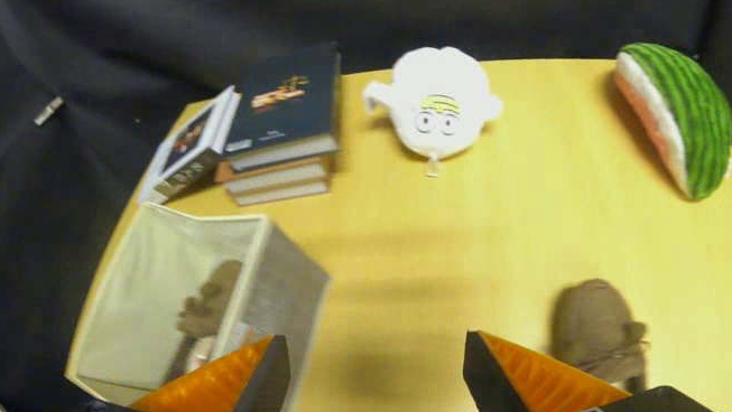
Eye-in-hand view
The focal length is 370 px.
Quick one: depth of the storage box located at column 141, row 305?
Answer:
38.1 centimetres.
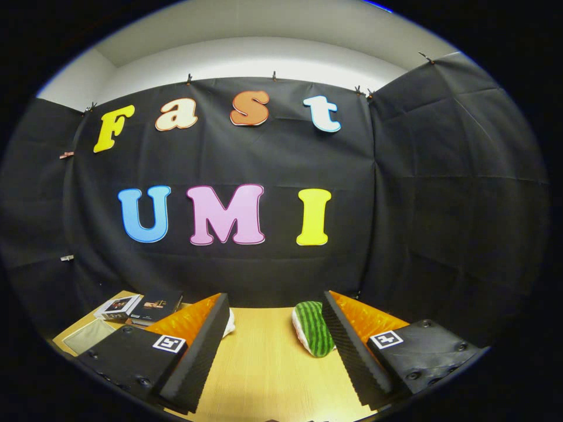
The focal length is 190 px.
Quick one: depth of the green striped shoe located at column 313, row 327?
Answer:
46.5 centimetres.
